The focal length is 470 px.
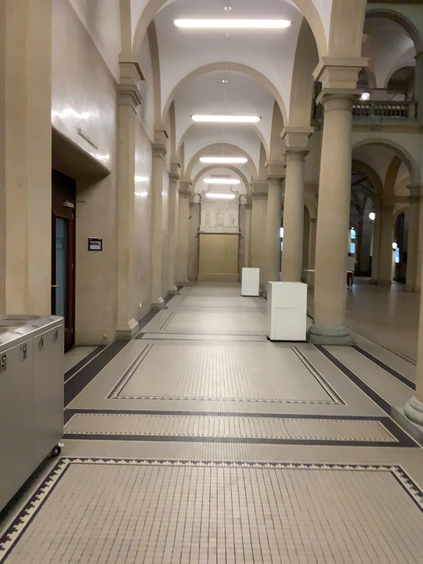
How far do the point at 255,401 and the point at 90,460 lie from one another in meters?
1.90

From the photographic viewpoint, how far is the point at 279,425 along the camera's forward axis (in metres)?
4.12

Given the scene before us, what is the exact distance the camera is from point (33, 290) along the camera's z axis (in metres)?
3.83

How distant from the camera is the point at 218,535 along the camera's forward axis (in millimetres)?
2479

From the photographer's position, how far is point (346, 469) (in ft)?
10.7

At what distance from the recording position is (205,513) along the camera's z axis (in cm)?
269

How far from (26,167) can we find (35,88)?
26.8 inches

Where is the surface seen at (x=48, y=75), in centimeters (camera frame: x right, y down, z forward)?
(-140, -175, 399)

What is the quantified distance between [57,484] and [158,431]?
109 cm

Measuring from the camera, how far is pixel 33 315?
11.2 ft

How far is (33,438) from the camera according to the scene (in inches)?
114

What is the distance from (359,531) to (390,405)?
2232 millimetres

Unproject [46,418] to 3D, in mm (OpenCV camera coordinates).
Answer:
(-1160, 965, 3273)

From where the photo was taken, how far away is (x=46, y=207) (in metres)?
3.80

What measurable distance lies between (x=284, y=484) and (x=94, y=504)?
1.19 meters

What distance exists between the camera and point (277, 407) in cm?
454

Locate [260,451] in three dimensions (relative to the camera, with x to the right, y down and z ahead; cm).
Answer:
(36, 130, 355)
